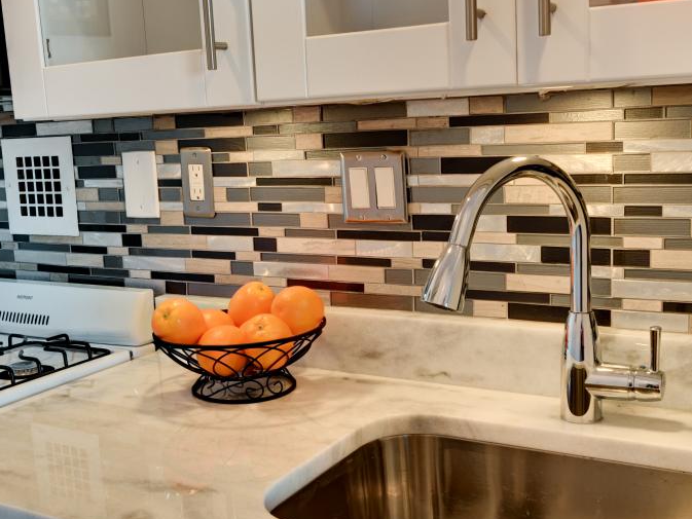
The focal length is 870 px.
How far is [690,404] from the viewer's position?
1.21m

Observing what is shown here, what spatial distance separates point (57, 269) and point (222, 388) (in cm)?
67

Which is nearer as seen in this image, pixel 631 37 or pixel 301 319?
pixel 631 37

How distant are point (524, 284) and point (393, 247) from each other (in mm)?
228

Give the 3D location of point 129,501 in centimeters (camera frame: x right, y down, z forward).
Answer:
(-26, 28, 100)

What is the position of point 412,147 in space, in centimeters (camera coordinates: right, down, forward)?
(11, -18, 140)

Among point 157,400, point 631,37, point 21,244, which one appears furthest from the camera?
point 21,244

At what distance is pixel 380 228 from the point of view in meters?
1.45

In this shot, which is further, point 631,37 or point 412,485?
point 412,485

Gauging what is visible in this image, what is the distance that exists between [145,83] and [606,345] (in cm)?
78

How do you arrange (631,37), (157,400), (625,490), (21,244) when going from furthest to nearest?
(21,244), (157,400), (625,490), (631,37)

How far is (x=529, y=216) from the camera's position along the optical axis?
52.0 inches

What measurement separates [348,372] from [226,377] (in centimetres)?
23

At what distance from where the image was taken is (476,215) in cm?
105

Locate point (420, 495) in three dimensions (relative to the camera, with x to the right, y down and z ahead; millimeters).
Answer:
(108, 347, 1272)

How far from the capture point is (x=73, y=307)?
5.69 ft

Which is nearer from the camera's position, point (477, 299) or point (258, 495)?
point (258, 495)

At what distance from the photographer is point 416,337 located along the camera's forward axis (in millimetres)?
1404

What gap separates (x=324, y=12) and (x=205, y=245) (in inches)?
24.5

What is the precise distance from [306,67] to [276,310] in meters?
0.41

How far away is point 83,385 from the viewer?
57.1 inches

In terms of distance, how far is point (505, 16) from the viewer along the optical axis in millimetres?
1023

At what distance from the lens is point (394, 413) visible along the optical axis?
127 cm
